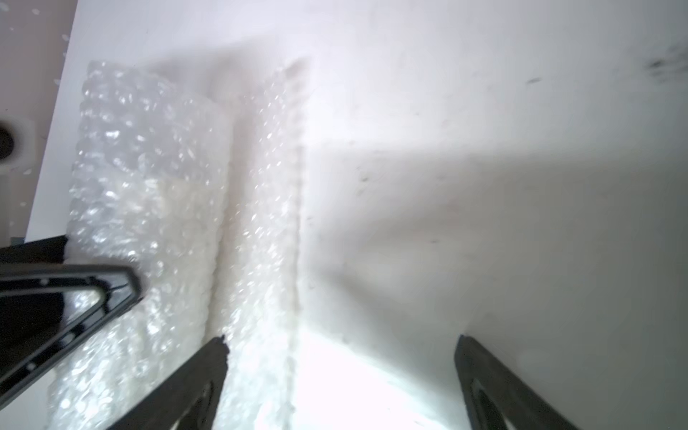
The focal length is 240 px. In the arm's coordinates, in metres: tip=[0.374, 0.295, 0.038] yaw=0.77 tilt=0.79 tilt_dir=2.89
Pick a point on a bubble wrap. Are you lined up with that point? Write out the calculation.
Bubble wrap: at (151, 166)
Going straight down, the gripper lands at: (368, 333)
Gap right in the picture ≈ -0.099 m
Gap up in the picture ≈ 0.078 m
Picture right, in the arm's axes = (cos(yaw), sin(yaw)) = (cos(0.77), sin(0.77)) = (0.718, 0.696)
Picture up, in the arm's axes = (-sin(yaw), cos(yaw)) = (-0.696, 0.718)
Move = gap right × picture right + gap up × picture up = -0.099 × (0.718, 0.696) + 0.078 × (-0.696, 0.718) = (-0.125, -0.013) m
Target = tip + move = (0.374, 0.295) + (-0.125, -0.013) = (0.249, 0.282) m
Distance to move = √((-0.125)² + (-0.013)²) = 0.126 m
Lined up (within 0.02 m)? 0.126 ≥ 0.02, so no
